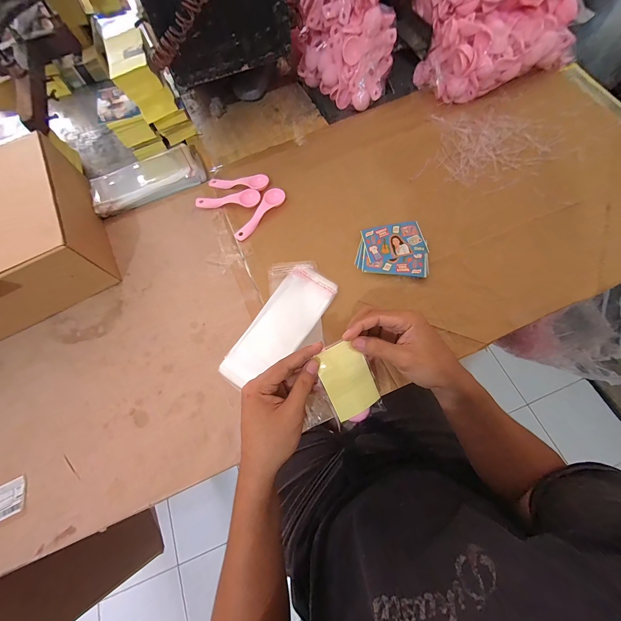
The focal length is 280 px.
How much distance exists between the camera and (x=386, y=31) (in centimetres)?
49.5

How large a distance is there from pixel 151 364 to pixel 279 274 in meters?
0.22

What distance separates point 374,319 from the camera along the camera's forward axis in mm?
318

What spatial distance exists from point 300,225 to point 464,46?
40.3 centimetres

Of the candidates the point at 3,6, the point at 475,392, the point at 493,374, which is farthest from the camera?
the point at 493,374

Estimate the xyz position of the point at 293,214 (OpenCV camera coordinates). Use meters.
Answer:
(-0.028, -0.161, 0.463)

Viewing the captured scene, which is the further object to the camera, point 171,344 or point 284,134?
point 284,134

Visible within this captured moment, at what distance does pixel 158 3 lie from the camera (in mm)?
356

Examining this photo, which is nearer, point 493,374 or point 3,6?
point 3,6

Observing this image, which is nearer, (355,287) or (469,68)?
(355,287)

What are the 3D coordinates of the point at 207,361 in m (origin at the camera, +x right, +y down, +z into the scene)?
(-0.143, 0.071, 0.383)

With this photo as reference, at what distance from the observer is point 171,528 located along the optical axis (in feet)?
3.50

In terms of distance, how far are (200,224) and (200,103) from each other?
35.3 cm

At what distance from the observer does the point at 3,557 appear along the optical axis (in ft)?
1.04

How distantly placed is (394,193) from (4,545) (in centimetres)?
69.3

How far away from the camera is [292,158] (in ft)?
1.65

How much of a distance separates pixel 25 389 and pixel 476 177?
761mm

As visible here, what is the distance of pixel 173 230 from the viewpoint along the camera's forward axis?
46.3cm

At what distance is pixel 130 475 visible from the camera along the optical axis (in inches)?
13.37

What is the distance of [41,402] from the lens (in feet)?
1.24

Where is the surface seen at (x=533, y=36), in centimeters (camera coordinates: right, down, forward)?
(39.1, -48.1, 48.2)

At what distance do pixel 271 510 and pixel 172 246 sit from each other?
0.40 meters

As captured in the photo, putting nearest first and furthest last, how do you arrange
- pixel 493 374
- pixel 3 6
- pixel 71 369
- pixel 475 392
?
pixel 475 392
pixel 71 369
pixel 3 6
pixel 493 374
